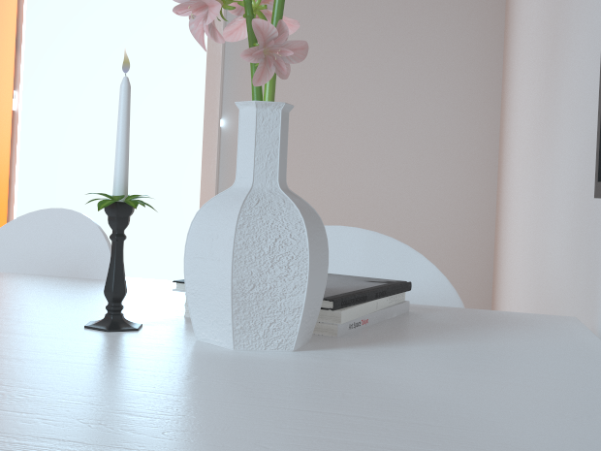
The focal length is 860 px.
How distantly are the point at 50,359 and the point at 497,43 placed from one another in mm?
2944

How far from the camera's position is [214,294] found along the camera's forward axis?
0.83m

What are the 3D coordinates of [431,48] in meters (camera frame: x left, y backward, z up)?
(-0.52, -3.42, 0.70)

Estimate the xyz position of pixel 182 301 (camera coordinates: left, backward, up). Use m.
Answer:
(0.16, -1.13, -0.10)

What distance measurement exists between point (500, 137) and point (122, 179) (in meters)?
2.63

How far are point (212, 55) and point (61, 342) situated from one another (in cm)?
285

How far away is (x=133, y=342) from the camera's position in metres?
0.82

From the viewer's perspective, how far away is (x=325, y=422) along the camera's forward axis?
23.2 inches

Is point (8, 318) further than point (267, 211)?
Yes

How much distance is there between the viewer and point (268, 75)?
2.70 feet

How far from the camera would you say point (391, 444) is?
21.7 inches

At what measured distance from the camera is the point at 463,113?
341cm

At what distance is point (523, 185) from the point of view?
91.4 inches

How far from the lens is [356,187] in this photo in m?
3.49

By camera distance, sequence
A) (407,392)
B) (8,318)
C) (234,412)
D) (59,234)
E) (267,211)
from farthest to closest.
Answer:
(59,234) > (8,318) > (267,211) > (407,392) > (234,412)

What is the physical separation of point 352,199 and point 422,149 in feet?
1.11

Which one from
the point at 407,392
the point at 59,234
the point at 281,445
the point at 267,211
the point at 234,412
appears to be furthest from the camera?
the point at 59,234

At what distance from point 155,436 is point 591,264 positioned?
89 centimetres

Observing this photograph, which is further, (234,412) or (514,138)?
(514,138)

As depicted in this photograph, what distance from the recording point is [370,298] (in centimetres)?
102

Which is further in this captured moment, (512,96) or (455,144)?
(455,144)

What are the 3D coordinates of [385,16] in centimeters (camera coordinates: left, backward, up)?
(-34, -345, 84)

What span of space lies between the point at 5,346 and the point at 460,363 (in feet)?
1.38
